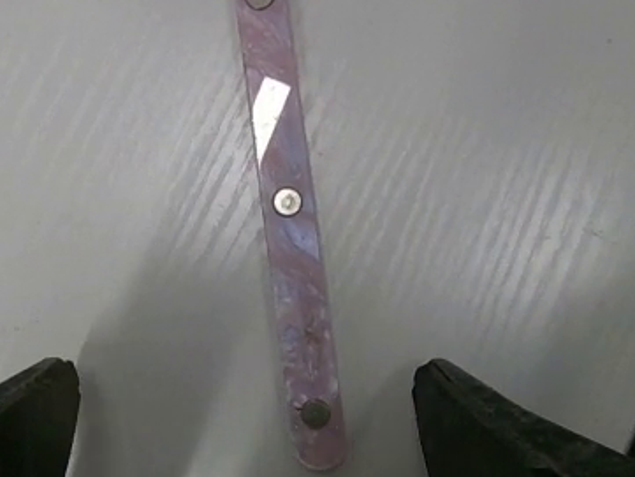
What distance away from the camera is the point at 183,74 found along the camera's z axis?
0.150 metres

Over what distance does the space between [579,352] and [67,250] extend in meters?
0.110

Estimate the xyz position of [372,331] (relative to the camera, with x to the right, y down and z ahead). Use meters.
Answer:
(0.011, 0.020, 0.144)

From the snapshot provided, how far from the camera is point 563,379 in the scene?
14.4cm

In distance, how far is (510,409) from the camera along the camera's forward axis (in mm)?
110

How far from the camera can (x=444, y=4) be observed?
152 millimetres

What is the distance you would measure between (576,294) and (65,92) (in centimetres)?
11.7

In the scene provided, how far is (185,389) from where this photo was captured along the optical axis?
0.142 m

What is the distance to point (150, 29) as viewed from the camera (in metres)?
0.151

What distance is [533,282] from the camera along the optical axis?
0.146 meters

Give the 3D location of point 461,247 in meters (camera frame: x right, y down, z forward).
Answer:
(0.030, 0.002, 0.147)

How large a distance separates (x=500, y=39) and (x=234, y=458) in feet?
0.344

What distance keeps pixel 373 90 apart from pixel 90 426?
94 mm

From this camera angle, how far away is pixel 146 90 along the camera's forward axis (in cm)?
15.0

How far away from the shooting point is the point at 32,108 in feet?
0.489

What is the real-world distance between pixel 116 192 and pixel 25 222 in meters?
0.021

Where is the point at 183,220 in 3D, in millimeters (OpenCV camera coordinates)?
(-29, -4, 146)

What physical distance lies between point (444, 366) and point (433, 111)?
5.4 cm
